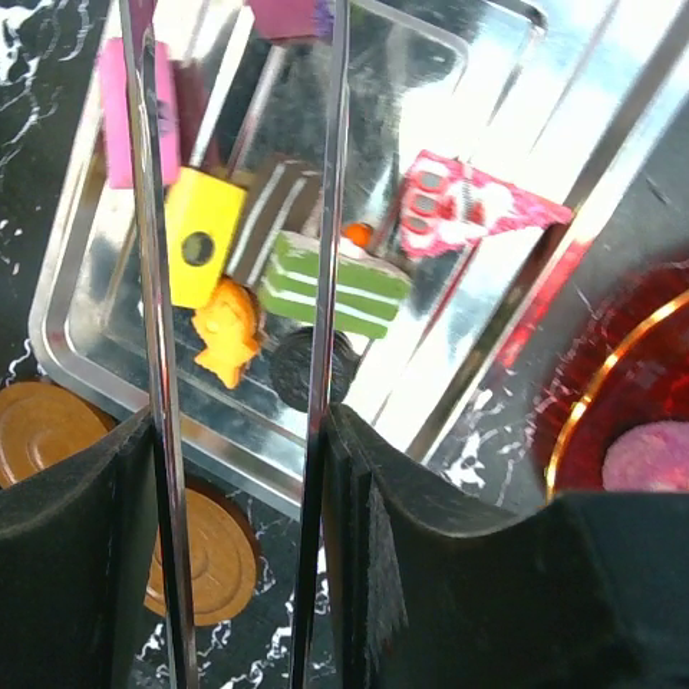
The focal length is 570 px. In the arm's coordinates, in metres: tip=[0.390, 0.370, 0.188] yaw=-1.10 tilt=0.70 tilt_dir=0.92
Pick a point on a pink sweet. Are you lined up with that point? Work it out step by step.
Pink sweet: at (666, 455)
Where the gripper would land if lowered straight down: (340, 319)
Error right in the picture ≈ 0.149 m
Error up in the picture ≈ -0.055 m
Picture right, in the arm's axes = (cos(yaw), sin(yaw)) = (cos(-1.10), sin(-1.10)) = (0.454, -0.891)
Picture up, in the arm's axes = (-sin(yaw), cos(yaw)) = (0.891, 0.454)
Move = error right × picture right + error up × picture up = 0.149 × (0.454, -0.891) + (-0.055) × (0.891, 0.454) = (0.019, -0.158) m
Target = tip + move = (0.390, 0.370) + (0.019, -0.158) = (0.409, 0.212) m
Length of the move = √(0.019² + (-0.158)²) = 0.159 m
Lined up (within 0.02 m)? 0.159 ≥ 0.02, so no
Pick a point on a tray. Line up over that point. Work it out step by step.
Tray: at (513, 86)
Where the gripper would land if lowered straight down: (340, 319)
Error right in the picture ≈ 0.067 m
Error up in the picture ≈ 0.105 m
Picture right, in the arm's axes = (cos(yaw), sin(yaw)) = (cos(-1.10), sin(-1.10)) = (0.454, -0.891)
Picture up, in the arm's axes = (-sin(yaw), cos(yaw)) = (0.891, 0.454)
Move = error right × picture right + error up × picture up = 0.067 × (0.454, -0.891) + 0.105 × (0.891, 0.454) = (0.124, -0.012) m
Target = tip + move = (0.390, 0.370) + (0.124, -0.012) = (0.514, 0.358) m
Length of the move = √(0.124² + (-0.012)²) = 0.125 m
Already lined up (within 0.02 m)? 0.125 ≥ 0.02, so no
